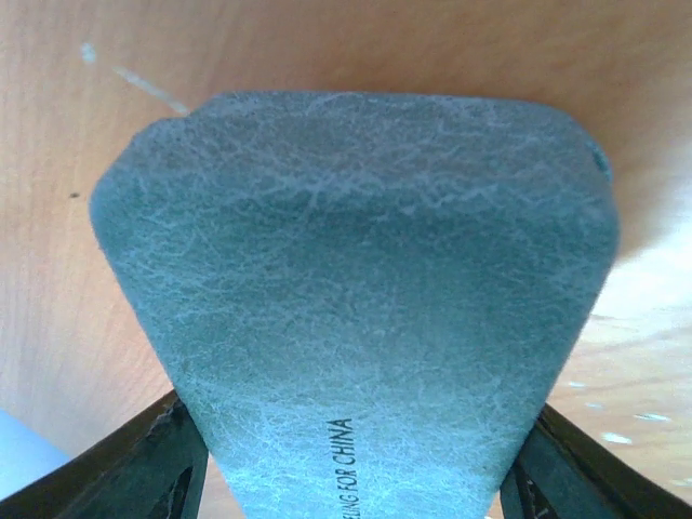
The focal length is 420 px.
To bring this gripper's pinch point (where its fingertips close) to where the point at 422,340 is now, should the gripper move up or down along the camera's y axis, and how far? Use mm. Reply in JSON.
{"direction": "up", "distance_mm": 21}

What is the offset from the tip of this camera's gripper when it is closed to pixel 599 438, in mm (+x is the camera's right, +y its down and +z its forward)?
(68, 17, 18)

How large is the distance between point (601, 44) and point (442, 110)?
0.025 metres

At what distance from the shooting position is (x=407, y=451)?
77 mm

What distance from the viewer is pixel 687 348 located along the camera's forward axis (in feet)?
0.281

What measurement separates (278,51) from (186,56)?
2.3cm

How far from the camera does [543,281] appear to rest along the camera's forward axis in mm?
50

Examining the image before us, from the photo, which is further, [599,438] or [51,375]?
[51,375]

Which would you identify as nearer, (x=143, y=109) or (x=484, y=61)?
(x=484, y=61)

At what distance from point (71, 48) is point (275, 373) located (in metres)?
0.096

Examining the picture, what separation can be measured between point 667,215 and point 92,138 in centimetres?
14.0

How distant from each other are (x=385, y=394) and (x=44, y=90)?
0.402ft

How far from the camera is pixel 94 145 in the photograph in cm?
12.2

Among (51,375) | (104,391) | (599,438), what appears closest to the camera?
(599,438)

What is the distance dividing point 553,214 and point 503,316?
0.048 ft

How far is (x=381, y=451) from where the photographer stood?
2.55 inches

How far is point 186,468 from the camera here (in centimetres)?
8.4

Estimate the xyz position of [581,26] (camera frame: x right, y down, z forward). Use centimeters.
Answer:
(3.4, -3.3, 6.0)

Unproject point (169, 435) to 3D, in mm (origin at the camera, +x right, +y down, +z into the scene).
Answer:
(-30, 31, 72)

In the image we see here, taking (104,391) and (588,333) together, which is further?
(104,391)

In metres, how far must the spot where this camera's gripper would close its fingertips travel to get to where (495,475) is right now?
0.033

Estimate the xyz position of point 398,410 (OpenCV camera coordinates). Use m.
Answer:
(0.009, 0.025, 0.069)

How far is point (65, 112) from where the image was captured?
0.118 metres

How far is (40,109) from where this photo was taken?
122 millimetres

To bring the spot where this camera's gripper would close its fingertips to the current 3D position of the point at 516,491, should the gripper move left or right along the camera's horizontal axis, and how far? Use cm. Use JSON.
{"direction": "right", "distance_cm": 3.1}

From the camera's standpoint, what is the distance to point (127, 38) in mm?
94

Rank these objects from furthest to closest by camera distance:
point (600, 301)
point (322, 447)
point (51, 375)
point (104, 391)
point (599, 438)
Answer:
point (51, 375), point (104, 391), point (599, 438), point (600, 301), point (322, 447)
